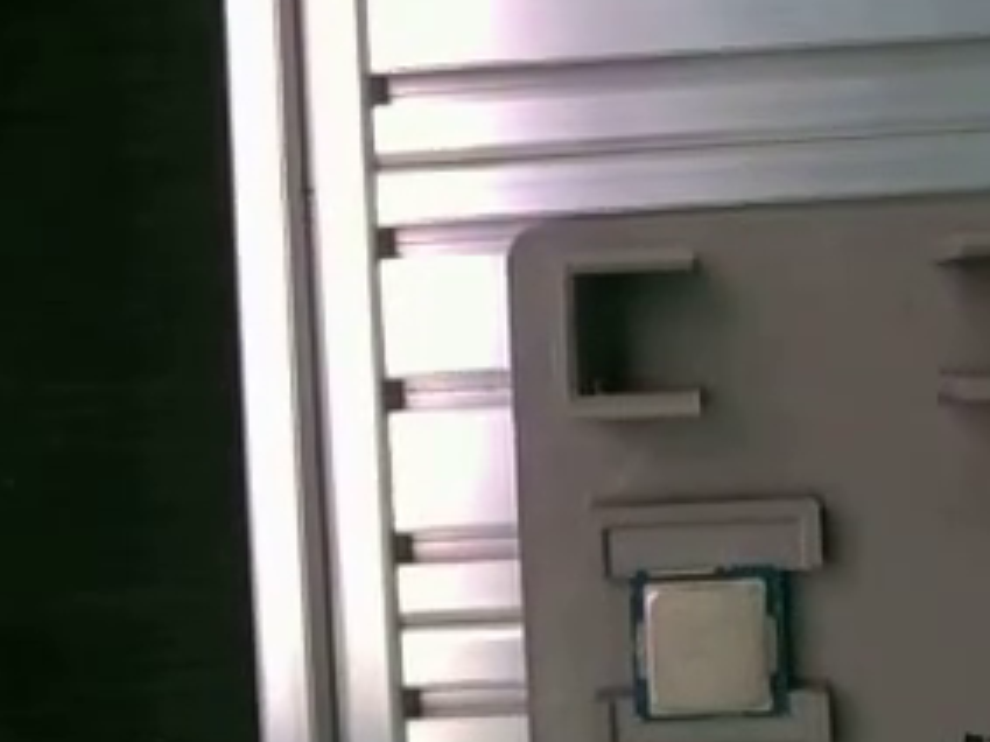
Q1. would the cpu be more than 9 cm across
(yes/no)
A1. no

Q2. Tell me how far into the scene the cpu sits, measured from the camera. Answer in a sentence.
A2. The cpu sits 34 cm from the camera.

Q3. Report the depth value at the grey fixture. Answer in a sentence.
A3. From where the picture was taken, the grey fixture is about 35 cm away.

